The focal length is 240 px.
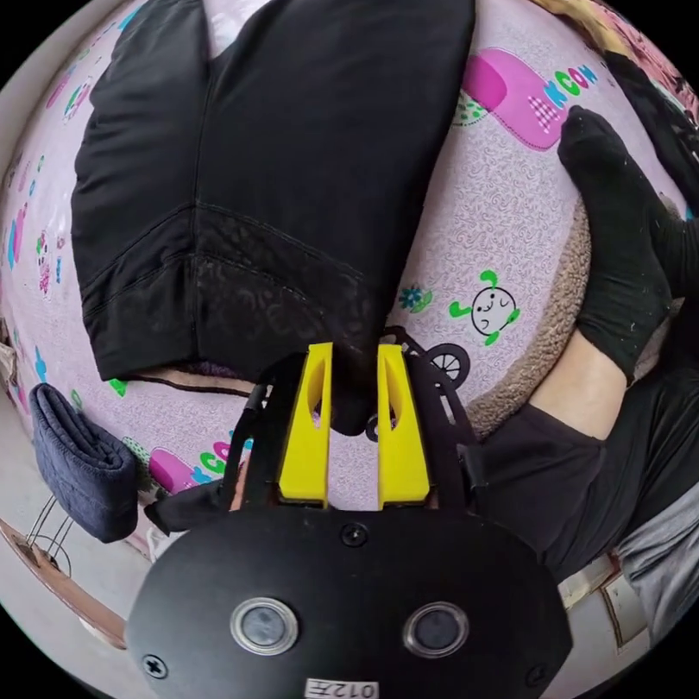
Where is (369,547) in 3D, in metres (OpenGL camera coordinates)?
(0.005, -0.044, -0.044)

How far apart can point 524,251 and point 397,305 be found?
142mm

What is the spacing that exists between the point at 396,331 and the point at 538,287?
0.160m

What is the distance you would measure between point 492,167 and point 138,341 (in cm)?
42.9

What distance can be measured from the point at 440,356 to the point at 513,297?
3.86 inches

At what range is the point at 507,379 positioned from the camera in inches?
7.93

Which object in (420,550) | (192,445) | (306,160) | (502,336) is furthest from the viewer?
(192,445)

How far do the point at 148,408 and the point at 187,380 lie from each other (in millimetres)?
123

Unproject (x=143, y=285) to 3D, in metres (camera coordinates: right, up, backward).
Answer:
(-0.226, 0.071, -0.205)

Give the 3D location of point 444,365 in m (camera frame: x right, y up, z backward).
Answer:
(0.097, -0.016, -0.237)

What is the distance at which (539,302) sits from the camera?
0.207m

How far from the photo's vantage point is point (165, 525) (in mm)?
304

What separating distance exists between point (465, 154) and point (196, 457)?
0.506 meters

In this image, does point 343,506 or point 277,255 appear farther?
point 343,506

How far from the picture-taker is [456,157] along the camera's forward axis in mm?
167

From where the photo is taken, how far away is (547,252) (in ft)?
0.617

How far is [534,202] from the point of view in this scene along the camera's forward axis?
0.173m

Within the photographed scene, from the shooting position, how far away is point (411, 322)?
0.223m

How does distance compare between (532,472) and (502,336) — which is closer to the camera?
(532,472)

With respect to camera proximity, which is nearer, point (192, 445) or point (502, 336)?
point (502, 336)

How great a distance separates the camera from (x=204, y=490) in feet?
0.839

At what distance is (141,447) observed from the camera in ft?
1.047

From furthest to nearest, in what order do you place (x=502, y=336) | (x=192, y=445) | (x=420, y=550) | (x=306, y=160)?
(x=192, y=445) > (x=502, y=336) > (x=306, y=160) > (x=420, y=550)
